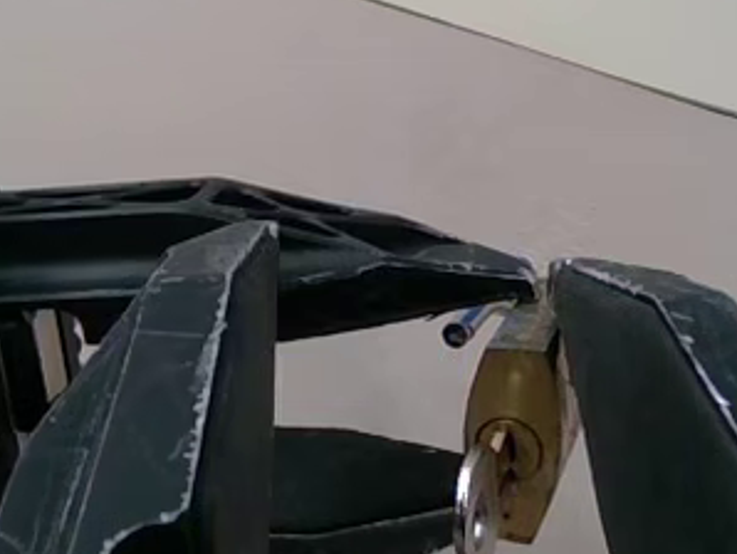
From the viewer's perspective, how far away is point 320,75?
1.220 feet

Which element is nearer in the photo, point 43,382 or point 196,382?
point 196,382

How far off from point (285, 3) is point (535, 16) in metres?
0.112

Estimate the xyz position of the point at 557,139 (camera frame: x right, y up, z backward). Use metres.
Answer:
(0.061, 0.044, -0.316)

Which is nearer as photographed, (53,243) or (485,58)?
(53,243)

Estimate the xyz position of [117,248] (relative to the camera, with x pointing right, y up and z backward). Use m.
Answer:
(-0.034, 0.004, -0.131)

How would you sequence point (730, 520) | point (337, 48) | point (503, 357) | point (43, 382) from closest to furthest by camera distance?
point (730, 520) → point (503, 357) → point (43, 382) → point (337, 48)

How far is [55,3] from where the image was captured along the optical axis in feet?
1.524

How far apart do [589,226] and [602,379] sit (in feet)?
0.654

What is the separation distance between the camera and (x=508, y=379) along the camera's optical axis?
0.123m

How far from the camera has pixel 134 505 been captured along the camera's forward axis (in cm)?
6.3

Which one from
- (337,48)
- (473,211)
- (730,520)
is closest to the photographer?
(730,520)

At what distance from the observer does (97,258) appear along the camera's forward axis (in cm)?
13.2

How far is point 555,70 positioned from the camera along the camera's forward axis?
340 mm

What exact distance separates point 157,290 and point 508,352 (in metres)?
0.052

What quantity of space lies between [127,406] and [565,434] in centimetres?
7.2

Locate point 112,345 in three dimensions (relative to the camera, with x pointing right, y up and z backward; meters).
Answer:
(-0.020, -0.005, -0.078)

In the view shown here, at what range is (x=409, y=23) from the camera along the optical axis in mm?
381

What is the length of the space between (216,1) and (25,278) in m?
0.323

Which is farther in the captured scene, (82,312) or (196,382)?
(82,312)

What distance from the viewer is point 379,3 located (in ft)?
1.304

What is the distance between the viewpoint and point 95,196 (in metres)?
0.137

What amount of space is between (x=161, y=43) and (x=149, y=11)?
31 mm
